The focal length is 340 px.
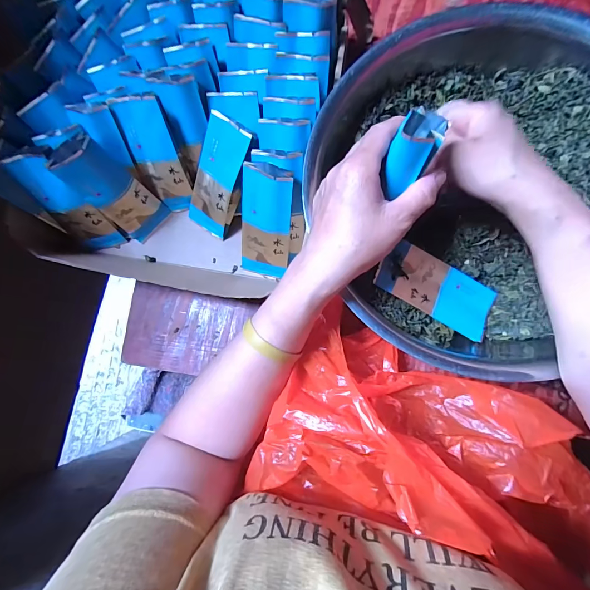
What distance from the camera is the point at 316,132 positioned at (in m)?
0.319

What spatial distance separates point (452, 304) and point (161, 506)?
30.8 centimetres

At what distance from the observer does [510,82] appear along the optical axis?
35.9cm

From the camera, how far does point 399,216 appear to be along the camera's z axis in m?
0.251

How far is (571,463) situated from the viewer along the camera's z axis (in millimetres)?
292

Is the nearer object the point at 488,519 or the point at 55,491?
the point at 488,519

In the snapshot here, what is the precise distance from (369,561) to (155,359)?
0.299 m

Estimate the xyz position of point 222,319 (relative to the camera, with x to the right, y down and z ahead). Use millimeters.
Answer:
(-87, 30, 406)

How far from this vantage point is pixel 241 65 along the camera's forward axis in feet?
1.145

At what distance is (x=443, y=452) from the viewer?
0.299 meters

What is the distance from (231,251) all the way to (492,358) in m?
0.312

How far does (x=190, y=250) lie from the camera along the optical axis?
0.421 meters

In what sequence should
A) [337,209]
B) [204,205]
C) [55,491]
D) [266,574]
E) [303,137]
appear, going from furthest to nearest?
[55,491] → [204,205] → [303,137] → [337,209] → [266,574]

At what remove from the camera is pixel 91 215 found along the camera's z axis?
0.375 meters

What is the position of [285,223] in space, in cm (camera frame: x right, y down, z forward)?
(-0.9, -7.2, 34.5)

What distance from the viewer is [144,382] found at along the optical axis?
0.879m

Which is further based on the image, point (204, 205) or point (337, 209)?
point (204, 205)

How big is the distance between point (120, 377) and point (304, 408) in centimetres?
93.4

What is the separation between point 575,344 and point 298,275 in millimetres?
211

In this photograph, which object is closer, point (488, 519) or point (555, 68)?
point (488, 519)

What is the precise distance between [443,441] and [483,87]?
362mm

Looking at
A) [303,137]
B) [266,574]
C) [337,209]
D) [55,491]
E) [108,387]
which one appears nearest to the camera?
[266,574]

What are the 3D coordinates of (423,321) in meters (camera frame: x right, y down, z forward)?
(0.126, 0.026, 0.334)
